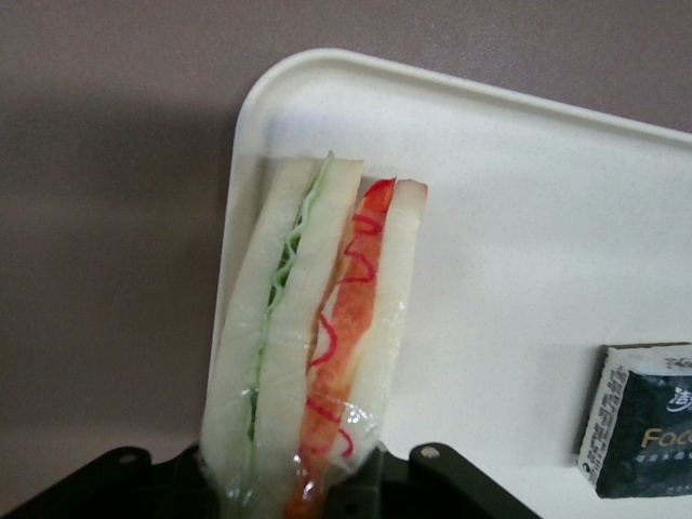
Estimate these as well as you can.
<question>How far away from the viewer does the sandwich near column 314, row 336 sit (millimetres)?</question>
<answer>Somewhere near 111 mm.</answer>
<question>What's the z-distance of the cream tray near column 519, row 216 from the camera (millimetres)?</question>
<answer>Close to 181 mm.</answer>
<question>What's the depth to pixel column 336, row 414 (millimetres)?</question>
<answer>Roughly 103 mm.</answer>
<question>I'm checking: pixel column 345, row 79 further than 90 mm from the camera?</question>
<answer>yes</answer>
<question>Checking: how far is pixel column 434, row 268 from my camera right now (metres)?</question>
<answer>It's roughly 0.185 m from the lens.</answer>
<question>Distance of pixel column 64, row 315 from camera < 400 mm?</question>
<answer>yes</answer>
